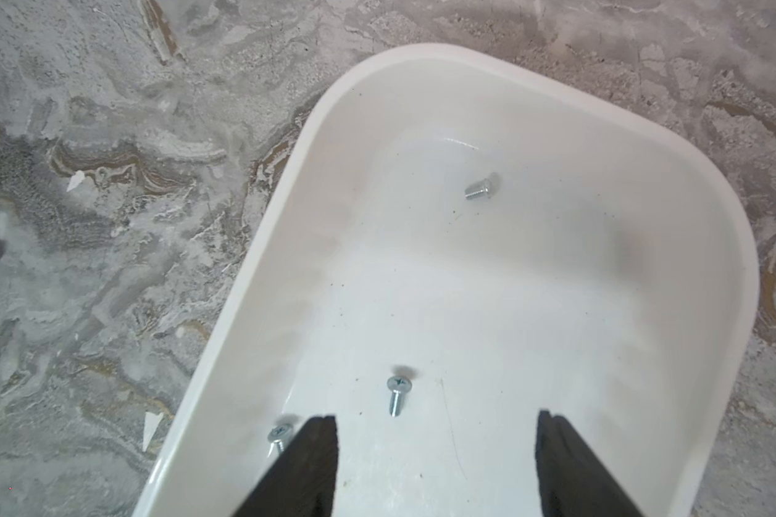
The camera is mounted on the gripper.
Determine whether the screw at column 399, row 385 is within 27 centimetres of the end-effector fingertips. Answer in JSON.

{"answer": true}

